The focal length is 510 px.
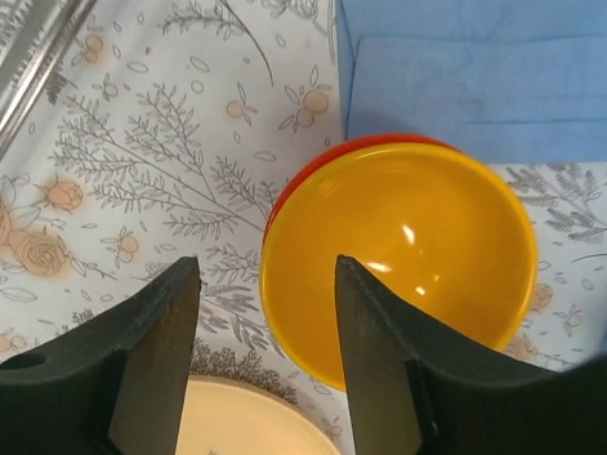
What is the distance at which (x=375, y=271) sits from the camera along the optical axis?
0.256m

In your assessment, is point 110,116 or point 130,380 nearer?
point 130,380

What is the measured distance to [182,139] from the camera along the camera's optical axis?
10.39 inches

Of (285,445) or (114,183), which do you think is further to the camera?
(285,445)

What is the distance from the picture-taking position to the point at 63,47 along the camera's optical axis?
0.245 meters

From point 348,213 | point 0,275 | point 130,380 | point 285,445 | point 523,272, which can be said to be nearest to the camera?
point 130,380

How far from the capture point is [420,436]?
0.065m

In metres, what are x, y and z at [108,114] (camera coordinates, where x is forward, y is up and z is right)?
(0.258, 0.060, -0.103)

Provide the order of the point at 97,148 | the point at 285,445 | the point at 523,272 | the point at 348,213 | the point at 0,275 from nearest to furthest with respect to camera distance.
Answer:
1. the point at 523,272
2. the point at 348,213
3. the point at 97,148
4. the point at 0,275
5. the point at 285,445

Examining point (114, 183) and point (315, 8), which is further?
point (114, 183)

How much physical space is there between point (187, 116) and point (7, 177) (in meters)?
0.107

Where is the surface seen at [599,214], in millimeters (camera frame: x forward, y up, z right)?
(288, 7, 163)

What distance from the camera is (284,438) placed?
0.321 meters

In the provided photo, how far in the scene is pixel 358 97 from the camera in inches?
10.10

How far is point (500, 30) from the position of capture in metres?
0.249

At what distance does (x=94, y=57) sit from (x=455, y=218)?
0.194m

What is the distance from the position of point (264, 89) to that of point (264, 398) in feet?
0.555

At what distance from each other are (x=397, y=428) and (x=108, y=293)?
25.0 cm

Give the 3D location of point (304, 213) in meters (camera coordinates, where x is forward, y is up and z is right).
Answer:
(0.214, 0.006, 0.000)

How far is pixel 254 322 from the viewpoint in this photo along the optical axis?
0.990 feet

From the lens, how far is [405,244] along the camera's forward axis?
0.828 feet

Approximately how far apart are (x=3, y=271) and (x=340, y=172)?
0.213m

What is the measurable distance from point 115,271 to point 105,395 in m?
0.237
